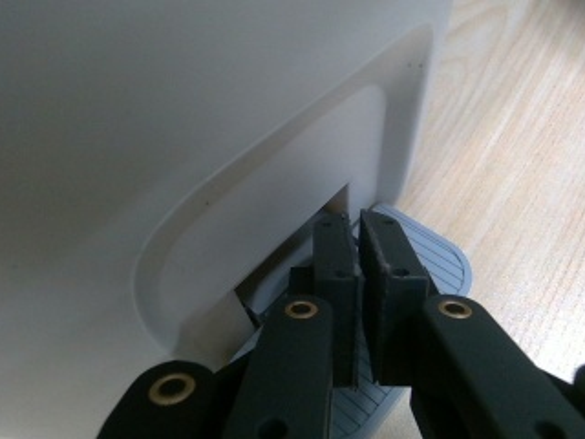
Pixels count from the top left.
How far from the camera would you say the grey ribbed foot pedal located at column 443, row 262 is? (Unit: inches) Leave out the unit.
4.5
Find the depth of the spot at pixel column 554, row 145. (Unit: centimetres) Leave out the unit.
14.5
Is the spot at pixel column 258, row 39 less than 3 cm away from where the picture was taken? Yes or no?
no
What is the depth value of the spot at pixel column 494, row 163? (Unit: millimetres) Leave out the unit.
144
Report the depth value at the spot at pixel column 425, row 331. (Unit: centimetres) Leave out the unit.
6.1
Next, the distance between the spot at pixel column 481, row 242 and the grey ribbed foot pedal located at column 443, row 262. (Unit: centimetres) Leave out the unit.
2.2
